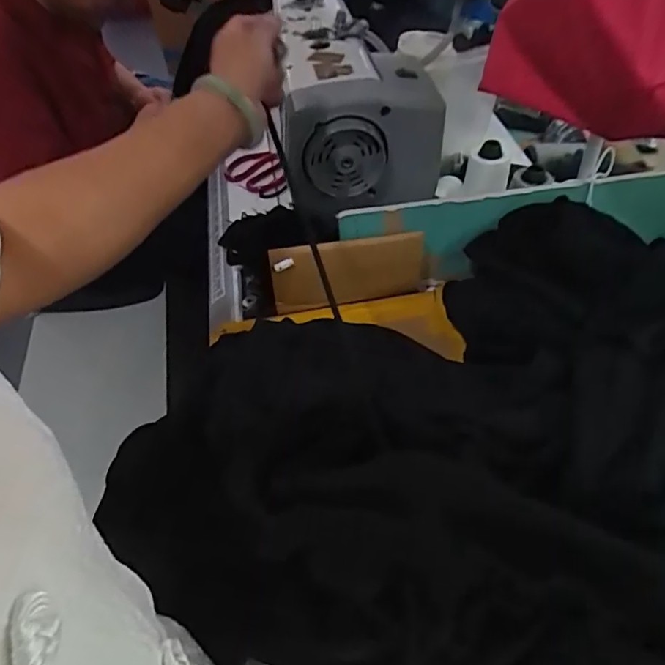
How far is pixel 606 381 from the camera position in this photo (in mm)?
427

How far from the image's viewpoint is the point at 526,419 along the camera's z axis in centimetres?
41.8

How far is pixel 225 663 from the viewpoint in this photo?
0.391 meters

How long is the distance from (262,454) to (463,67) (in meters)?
0.602

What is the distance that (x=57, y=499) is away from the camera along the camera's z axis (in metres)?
0.206

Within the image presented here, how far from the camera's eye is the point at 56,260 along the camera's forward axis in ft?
1.198

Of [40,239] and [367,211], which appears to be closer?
[40,239]

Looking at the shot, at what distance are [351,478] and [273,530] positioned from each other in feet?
0.185

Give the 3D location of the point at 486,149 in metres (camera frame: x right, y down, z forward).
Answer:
(0.200, -0.238, 0.687)

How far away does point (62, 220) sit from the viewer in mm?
374

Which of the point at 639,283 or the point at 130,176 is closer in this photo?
the point at 130,176

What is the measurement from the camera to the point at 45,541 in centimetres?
19.2

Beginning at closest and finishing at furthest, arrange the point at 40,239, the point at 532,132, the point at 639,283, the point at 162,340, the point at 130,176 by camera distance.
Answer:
the point at 40,239 < the point at 130,176 < the point at 639,283 < the point at 532,132 < the point at 162,340

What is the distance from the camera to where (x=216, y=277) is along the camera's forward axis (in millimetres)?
735

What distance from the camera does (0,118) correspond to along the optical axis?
0.786 meters

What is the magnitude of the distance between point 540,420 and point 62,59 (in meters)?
0.955

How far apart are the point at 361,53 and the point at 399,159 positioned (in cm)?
15.4

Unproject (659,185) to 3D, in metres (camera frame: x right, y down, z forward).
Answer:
(0.380, -0.171, 0.616)

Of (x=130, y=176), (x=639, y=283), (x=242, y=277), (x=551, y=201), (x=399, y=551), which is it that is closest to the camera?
(x=399, y=551)

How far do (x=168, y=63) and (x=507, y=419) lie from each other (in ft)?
7.637

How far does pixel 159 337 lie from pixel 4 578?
952mm

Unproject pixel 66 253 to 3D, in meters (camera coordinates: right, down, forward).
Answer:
(-0.188, -0.056, 0.369)

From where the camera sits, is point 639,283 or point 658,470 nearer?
point 658,470
